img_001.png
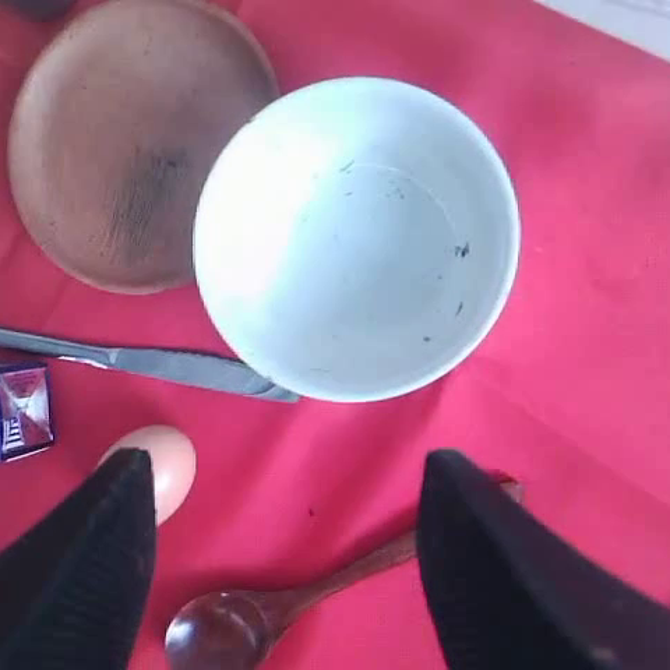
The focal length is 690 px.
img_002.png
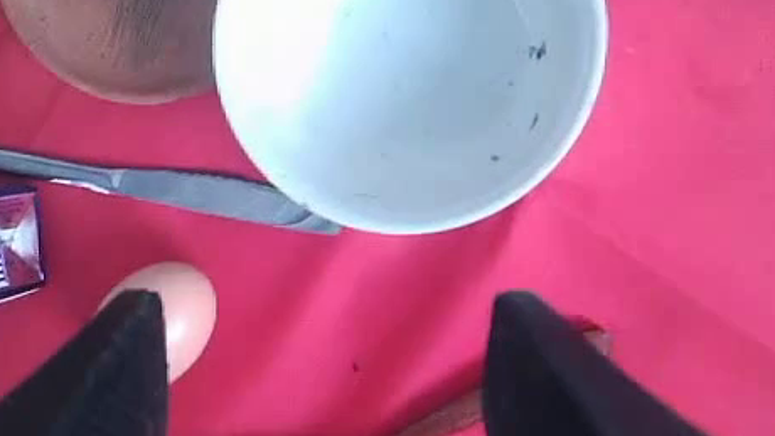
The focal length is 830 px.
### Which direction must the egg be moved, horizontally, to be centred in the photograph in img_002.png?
right

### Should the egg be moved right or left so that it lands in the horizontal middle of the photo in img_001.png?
right

